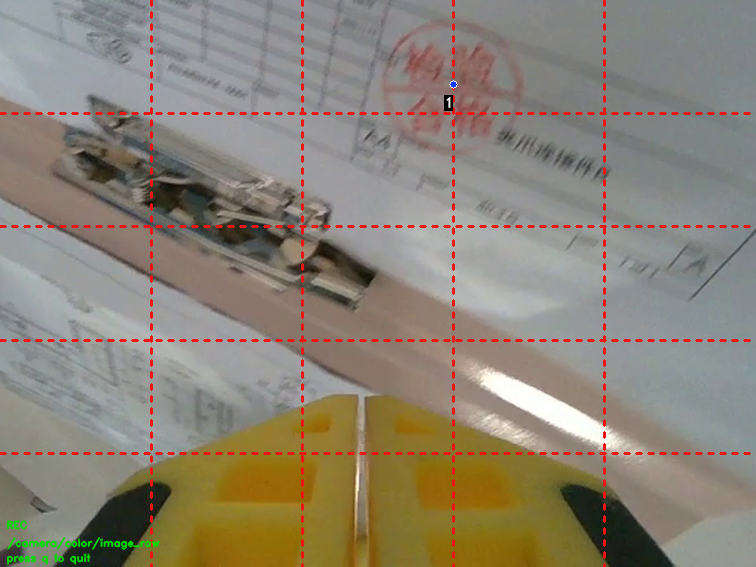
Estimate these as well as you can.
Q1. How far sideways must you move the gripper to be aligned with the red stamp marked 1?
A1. Right 16 mm.

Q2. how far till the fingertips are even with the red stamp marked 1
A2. Around 33 mm.

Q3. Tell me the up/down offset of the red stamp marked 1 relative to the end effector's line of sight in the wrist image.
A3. Up 47 mm.

